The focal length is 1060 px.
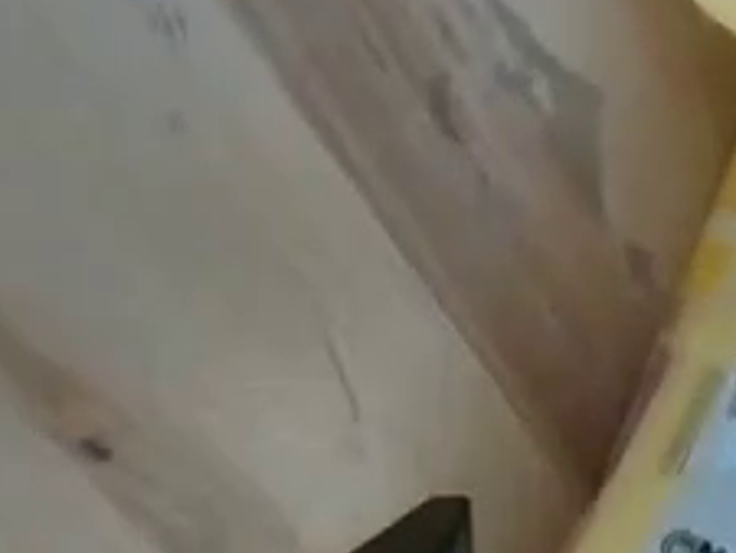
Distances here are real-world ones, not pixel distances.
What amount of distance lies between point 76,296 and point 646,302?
3.09 inches

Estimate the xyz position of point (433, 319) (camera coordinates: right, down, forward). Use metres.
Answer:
(0.009, 0.006, 0.143)

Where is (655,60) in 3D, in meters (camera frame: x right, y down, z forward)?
(0.041, -0.031, 0.147)

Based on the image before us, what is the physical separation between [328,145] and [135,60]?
2.4 cm

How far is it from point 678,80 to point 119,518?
0.311ft

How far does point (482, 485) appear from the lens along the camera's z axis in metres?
0.151

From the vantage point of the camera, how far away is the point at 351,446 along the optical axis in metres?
0.142

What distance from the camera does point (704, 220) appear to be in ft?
0.508

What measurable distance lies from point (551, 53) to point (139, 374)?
6.6 centimetres

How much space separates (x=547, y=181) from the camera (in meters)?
0.145

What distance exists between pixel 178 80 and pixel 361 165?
0.024m

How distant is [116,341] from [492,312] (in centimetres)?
4.9

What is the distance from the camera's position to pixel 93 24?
0.398ft

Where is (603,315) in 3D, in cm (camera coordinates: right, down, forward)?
(3.5, 0.6, 15.3)

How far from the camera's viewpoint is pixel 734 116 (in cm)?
15.3

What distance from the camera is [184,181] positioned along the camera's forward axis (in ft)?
0.420

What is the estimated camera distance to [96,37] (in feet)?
0.399

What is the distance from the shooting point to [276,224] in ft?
0.436
